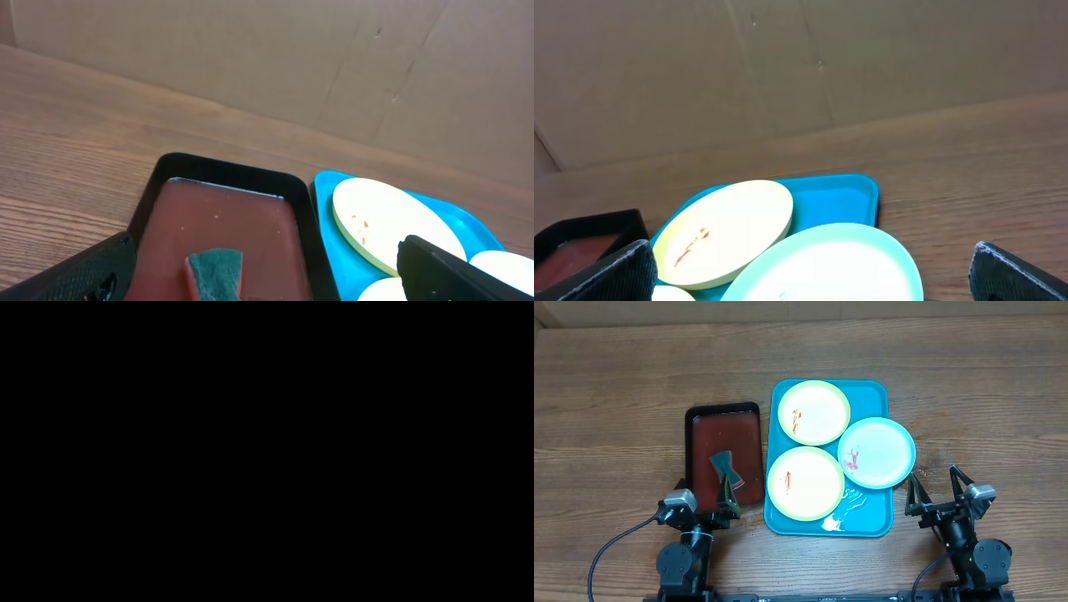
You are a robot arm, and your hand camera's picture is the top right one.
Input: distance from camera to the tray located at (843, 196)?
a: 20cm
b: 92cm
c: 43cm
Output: c: 43cm
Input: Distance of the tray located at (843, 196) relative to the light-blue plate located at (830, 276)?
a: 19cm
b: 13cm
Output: b: 13cm
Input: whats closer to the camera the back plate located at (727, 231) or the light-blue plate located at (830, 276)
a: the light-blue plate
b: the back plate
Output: a: the light-blue plate
